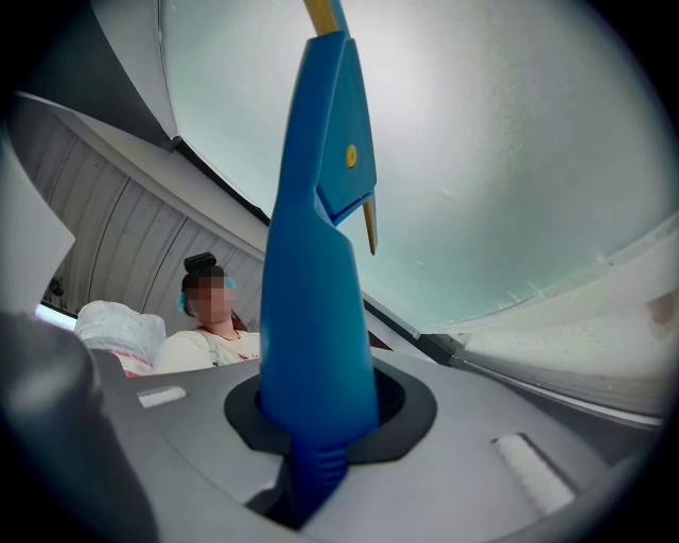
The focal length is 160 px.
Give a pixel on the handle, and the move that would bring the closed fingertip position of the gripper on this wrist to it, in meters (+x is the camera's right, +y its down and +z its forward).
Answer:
(319, 298), offset (0.001, -0.042, -0.052)

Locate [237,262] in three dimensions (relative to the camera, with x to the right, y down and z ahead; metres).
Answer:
(-1.345, -0.045, 1.948)

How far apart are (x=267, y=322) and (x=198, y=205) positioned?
1.691 metres

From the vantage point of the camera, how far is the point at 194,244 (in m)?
1.428

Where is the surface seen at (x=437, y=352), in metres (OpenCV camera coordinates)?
(0.787, 0.684, 1.056)

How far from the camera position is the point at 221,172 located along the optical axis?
68.0cm

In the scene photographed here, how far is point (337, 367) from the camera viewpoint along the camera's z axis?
51 mm

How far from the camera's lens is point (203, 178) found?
1.019 meters

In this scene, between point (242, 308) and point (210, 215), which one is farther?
point (242, 308)

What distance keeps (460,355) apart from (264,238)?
7.246ft

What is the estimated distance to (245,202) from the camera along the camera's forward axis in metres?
1.427

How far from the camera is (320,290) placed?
5.5 cm

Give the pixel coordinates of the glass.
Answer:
(508, 138)

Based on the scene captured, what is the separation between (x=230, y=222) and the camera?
141.7cm

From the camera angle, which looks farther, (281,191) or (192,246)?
(192,246)

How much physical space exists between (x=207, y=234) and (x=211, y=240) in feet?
0.274

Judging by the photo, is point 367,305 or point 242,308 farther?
point 242,308

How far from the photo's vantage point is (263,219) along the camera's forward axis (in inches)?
65.96
